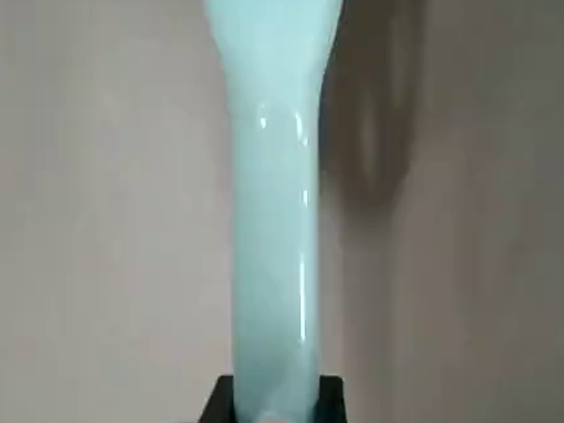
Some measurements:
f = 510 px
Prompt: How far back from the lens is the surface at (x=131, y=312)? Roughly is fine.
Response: About 258 millimetres.

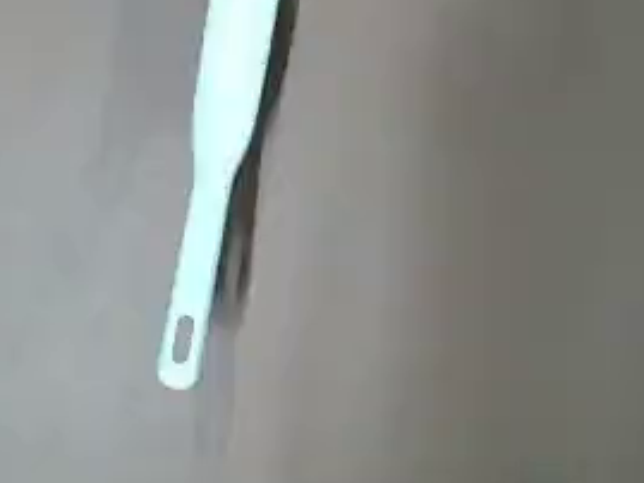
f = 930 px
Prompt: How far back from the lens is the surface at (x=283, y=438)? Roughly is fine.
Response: About 625 millimetres.

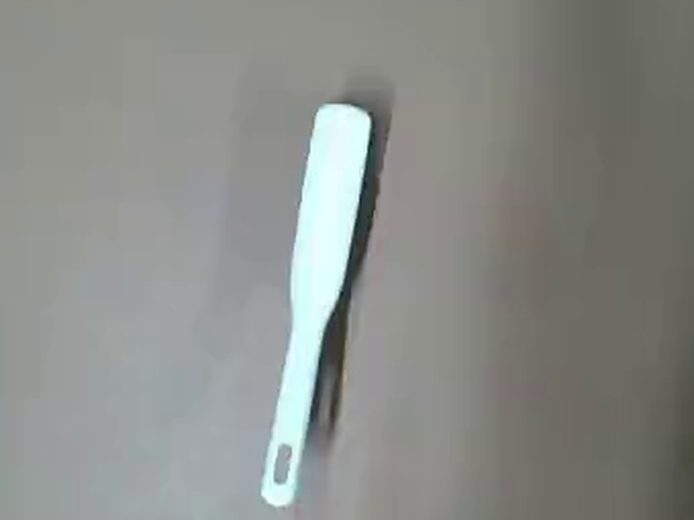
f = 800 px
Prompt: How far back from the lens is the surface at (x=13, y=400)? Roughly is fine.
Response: About 610 millimetres.

